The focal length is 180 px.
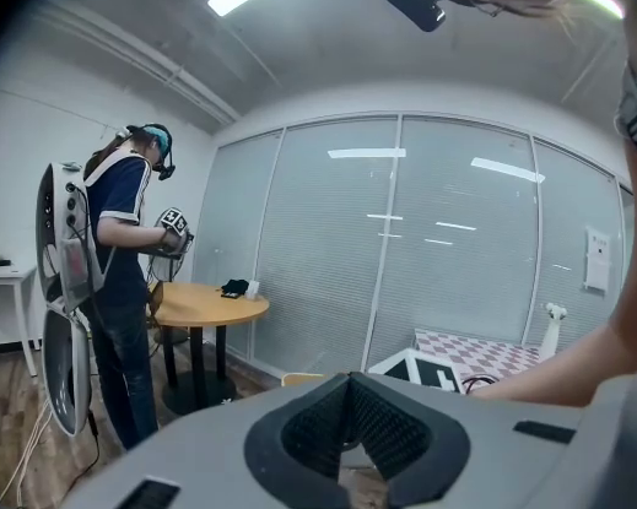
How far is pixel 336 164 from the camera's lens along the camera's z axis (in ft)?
4.64

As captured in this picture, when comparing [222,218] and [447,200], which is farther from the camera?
[222,218]

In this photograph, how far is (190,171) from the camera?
6.555 ft

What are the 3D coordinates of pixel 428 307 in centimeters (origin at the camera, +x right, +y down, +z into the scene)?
(70.1, 32.7, 101.7)

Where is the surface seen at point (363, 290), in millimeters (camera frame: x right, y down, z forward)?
(307, 241, 1214)

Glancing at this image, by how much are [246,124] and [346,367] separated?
2728 mm

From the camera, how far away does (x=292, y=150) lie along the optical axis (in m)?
1.62

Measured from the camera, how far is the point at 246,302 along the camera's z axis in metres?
1.18

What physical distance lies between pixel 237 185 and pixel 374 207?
4.708 ft

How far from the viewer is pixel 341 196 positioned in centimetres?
136.3

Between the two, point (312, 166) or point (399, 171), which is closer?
point (399, 171)

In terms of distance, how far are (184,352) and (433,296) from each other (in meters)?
2.25

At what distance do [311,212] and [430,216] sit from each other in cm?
86.7

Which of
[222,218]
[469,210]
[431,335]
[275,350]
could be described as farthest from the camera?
[222,218]

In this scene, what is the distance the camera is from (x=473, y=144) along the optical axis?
0.99 meters

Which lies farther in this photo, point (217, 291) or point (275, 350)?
point (275, 350)

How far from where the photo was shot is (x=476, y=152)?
972 millimetres

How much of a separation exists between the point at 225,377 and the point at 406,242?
1737 mm

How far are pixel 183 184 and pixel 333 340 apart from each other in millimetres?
2328

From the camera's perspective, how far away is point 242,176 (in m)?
1.86

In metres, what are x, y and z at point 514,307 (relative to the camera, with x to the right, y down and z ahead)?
(1.241, 0.299, 0.760)

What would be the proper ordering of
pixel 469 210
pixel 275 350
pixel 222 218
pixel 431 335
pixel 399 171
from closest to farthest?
pixel 431 335 < pixel 469 210 < pixel 399 171 < pixel 275 350 < pixel 222 218

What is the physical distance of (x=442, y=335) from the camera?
88.3 centimetres
